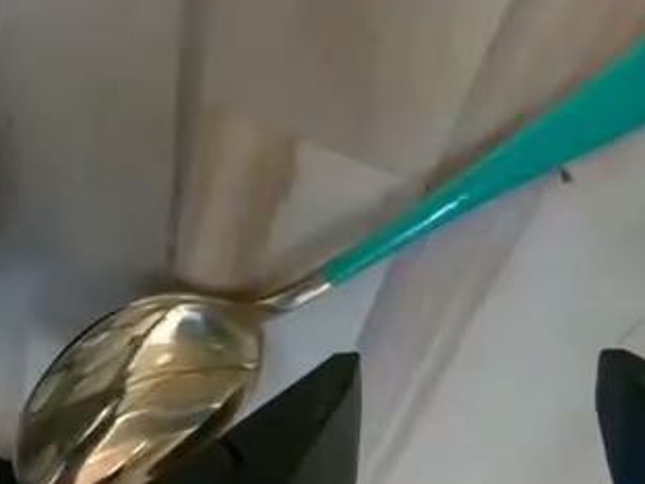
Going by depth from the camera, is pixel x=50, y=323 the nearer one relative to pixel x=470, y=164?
no
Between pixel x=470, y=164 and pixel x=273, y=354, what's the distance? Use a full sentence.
Measured in 3D, the distance from pixel x=470, y=164 to pixel x=273, y=354 is 7.2 centimetres.
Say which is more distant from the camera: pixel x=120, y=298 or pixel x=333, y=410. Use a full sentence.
Seen from the camera, of pixel x=120, y=298 and pixel x=333, y=410 the further one is pixel x=120, y=298.
